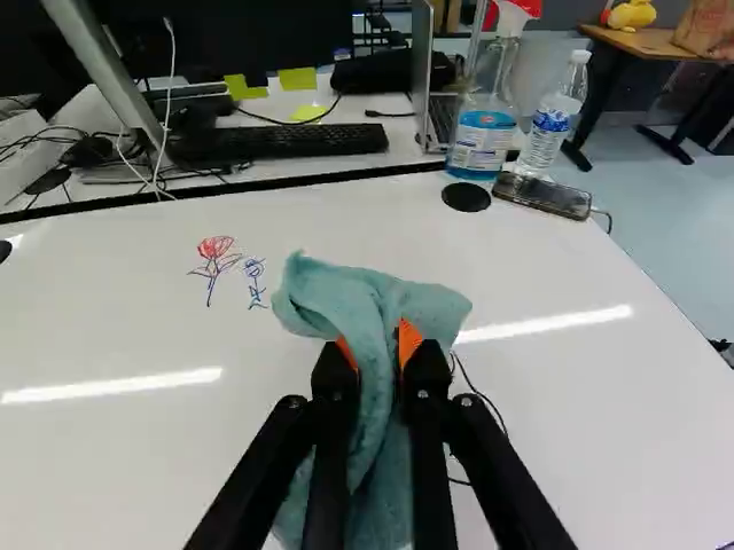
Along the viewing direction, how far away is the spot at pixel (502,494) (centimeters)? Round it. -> 9 cm.
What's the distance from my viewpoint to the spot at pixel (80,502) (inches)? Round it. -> 9 in.
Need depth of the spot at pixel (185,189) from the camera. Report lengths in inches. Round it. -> 20 in.
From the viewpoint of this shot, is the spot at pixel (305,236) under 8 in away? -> No.
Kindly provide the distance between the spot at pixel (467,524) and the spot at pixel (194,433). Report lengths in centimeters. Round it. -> 27 cm.
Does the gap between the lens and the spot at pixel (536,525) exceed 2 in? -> Yes.
